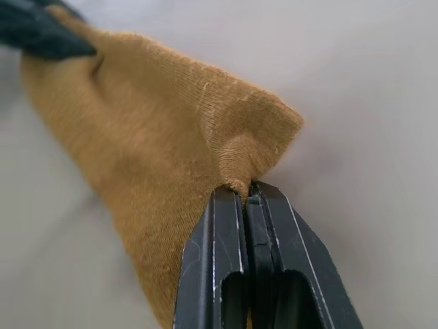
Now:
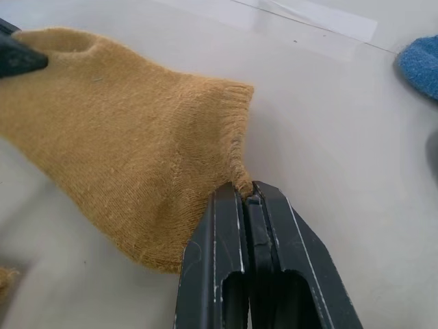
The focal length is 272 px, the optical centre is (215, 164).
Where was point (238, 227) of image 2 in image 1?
on the gripper
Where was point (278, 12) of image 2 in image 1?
out of view
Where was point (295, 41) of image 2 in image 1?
out of view
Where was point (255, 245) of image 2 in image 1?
on the gripper
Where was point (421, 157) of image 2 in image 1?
out of view
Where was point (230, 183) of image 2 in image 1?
moved
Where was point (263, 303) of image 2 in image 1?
on the gripper
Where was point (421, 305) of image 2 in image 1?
out of view
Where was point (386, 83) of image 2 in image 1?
out of view
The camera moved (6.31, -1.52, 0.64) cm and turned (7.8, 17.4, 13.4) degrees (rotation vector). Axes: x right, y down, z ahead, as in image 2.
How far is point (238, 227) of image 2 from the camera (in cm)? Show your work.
In image 1: it moves with the camera, so can't triangulate
Depth by eye ≈ 6.6 cm
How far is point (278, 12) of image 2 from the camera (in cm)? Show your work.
In image 1: out of view, so can't triangulate
Depth by eye ≈ 20.3 cm
